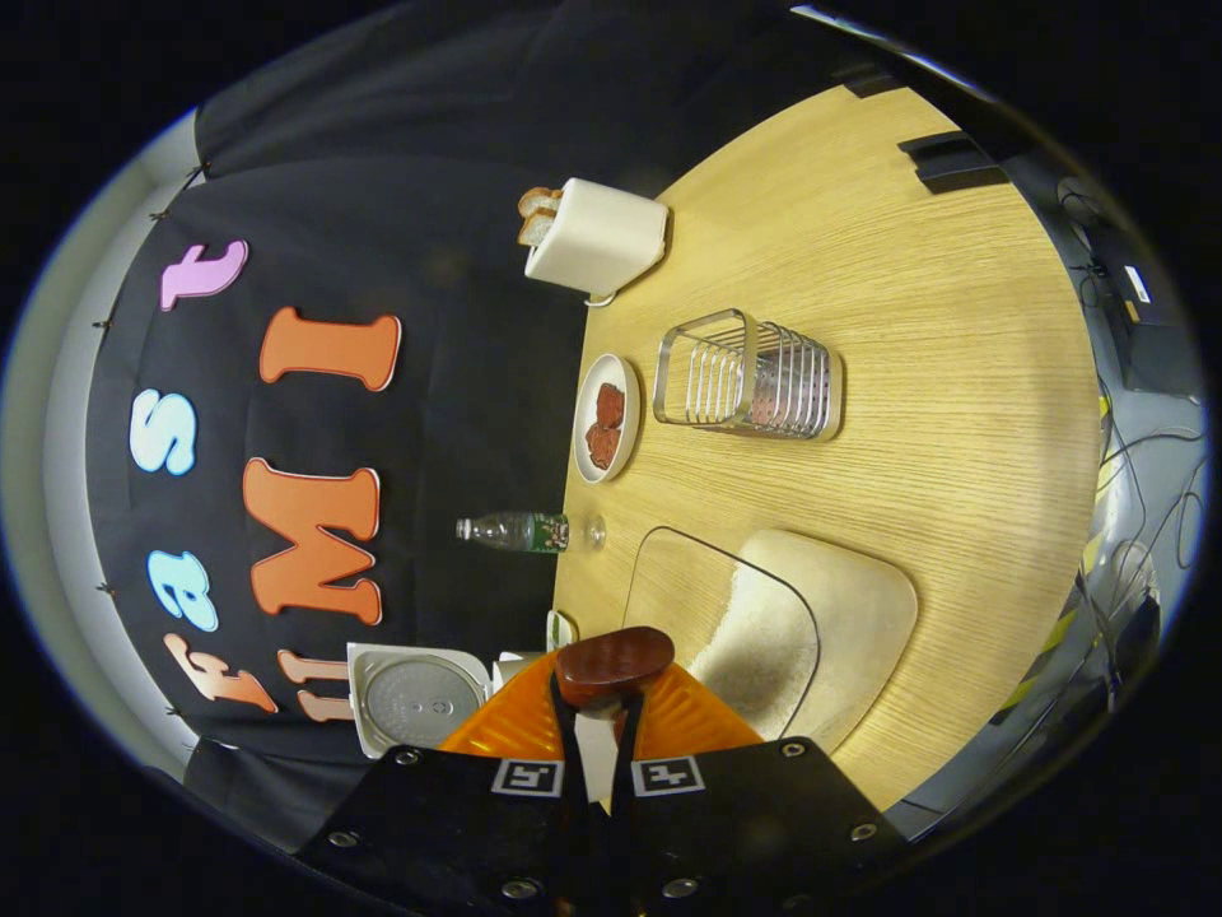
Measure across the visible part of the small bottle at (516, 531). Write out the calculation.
Actual size ≈ 21.6 cm
Edges: (456, 529), (603, 535)
Apparent size = √((603 - 456)² + (535 - 529)²) = 147 px
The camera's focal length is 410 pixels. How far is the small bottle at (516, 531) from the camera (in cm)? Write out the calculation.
Distance from the camera = focal length · actual size / apparent size = 410 · 21.6 / 147 = 60.2 cm
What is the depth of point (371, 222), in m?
0.610
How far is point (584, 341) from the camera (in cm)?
76.8
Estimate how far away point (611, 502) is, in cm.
59.9
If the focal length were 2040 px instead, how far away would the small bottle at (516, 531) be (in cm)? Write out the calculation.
Distance from the camera = focal length · actual size / apparent size = 2040 · 21.6 / 147 = 299.8 cm
